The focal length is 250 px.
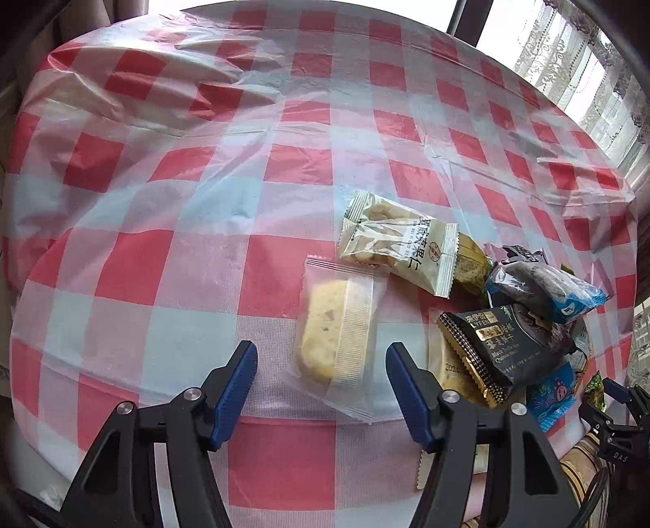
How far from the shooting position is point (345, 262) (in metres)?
0.154

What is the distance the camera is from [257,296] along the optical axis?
141 millimetres

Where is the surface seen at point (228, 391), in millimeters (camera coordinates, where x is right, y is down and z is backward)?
(-33, 40, -80)

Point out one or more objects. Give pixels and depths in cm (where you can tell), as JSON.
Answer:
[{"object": "cream packet", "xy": [400, 244], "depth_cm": 14.9}, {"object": "checked tablecloth", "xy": [163, 252], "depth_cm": 14.5}, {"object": "clear-wrapped pale cake", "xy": [335, 331]}, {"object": "black packet", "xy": [492, 345], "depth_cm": 10.2}, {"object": "blue-ended dark packet", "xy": [544, 288]}, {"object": "window", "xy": [577, 61]}]

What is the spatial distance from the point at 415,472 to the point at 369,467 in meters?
0.030

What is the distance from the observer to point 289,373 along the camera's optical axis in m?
0.125

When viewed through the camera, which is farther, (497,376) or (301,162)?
(301,162)

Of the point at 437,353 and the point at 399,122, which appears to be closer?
the point at 437,353

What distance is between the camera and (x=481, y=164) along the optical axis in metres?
0.257

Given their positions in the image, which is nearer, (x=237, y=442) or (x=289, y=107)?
(x=237, y=442)

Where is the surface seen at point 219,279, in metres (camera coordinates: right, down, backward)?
(-0.061, -0.001, -0.143)

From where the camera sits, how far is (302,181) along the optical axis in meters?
0.189

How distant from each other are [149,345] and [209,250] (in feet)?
0.235

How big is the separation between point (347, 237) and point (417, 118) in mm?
245

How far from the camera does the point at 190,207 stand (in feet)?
0.538

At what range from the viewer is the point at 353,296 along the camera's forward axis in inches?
5.25

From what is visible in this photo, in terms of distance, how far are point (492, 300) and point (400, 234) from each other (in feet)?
0.281

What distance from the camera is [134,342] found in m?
0.117
